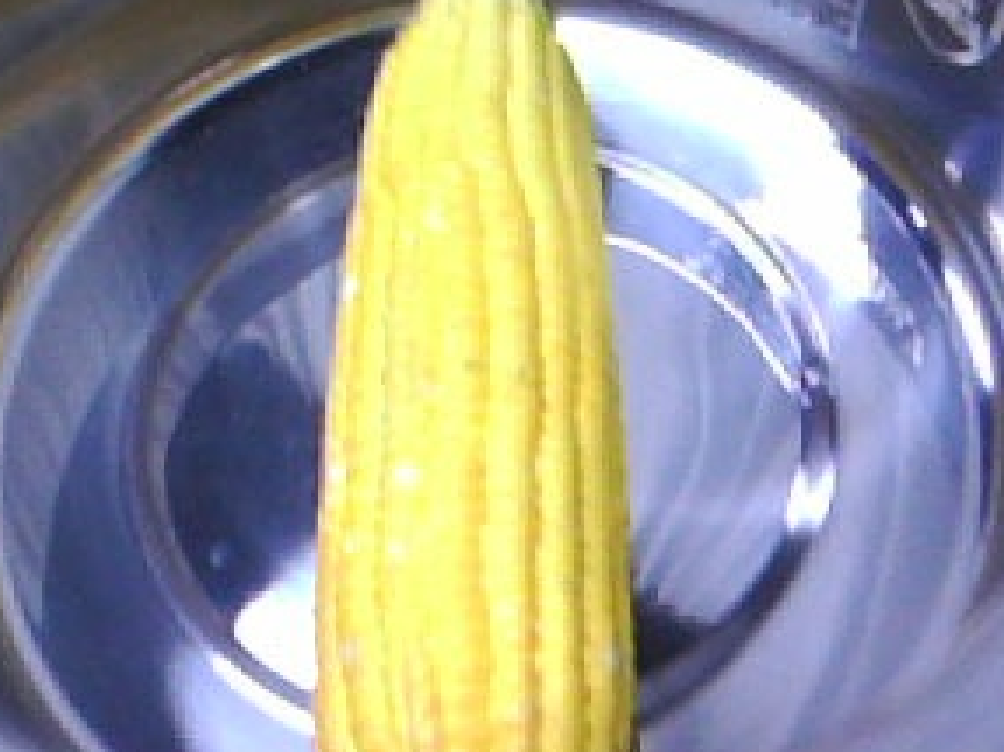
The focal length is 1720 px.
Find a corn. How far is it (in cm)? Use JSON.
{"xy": [477, 680], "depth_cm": 24.9}
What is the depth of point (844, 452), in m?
0.307
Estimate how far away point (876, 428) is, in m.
0.304
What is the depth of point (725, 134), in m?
0.330
